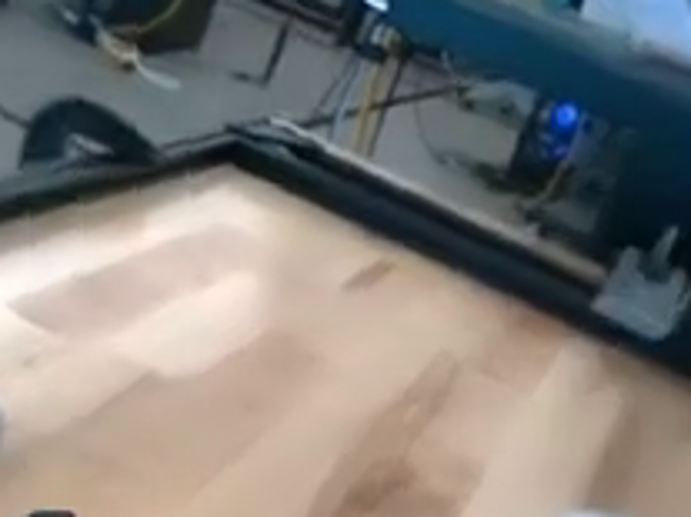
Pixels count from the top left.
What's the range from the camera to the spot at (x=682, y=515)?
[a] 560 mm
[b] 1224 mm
a
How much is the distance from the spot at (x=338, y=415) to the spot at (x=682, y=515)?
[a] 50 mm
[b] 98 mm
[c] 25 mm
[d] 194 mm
d
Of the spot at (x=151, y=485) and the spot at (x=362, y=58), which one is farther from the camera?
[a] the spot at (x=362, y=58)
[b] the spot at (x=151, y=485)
a
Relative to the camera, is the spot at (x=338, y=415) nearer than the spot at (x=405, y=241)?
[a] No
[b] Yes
b
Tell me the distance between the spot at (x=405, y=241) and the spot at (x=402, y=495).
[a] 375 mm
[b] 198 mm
a
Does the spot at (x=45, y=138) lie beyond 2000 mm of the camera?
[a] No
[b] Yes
a
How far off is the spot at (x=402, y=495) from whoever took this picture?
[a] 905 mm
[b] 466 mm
b
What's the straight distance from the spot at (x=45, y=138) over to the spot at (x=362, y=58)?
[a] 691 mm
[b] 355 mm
a
